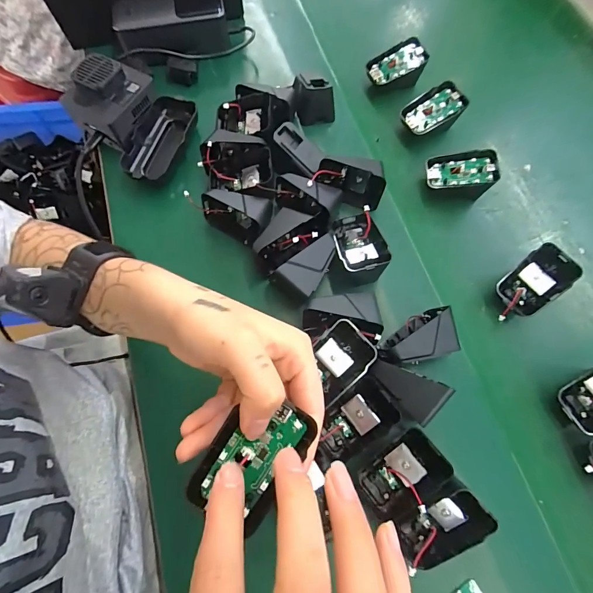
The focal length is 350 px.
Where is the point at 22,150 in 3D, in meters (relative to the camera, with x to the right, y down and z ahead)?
(-0.533, -0.285, 0.675)

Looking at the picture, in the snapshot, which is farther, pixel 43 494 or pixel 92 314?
pixel 92 314

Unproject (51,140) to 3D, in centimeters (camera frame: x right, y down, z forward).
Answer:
(-49.8, -31.7, 70.4)

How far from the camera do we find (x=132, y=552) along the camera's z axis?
0.274 metres

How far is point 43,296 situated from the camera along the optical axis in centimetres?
21.3

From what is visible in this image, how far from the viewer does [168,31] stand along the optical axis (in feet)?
1.349

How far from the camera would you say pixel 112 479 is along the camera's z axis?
0.281 meters

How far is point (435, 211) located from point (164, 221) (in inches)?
11.81

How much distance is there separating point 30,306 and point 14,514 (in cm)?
11.5

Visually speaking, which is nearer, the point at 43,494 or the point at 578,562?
the point at 43,494

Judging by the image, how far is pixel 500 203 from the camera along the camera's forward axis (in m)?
0.392

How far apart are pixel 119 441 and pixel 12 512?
112 millimetres

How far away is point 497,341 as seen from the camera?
345mm

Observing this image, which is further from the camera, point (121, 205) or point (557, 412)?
point (121, 205)

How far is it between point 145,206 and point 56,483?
276mm

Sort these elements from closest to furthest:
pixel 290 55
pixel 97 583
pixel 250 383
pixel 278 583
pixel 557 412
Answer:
1. pixel 278 583
2. pixel 250 383
3. pixel 97 583
4. pixel 557 412
5. pixel 290 55

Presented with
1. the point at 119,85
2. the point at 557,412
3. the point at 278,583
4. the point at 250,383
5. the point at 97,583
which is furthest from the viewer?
the point at 119,85

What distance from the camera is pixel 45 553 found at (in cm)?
20.7

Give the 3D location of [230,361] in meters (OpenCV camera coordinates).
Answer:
(-0.033, 0.033, 0.175)

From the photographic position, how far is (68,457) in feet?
0.895

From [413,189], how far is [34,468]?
0.408 meters

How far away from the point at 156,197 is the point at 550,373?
43.9 centimetres

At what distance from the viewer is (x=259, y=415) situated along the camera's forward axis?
174 millimetres
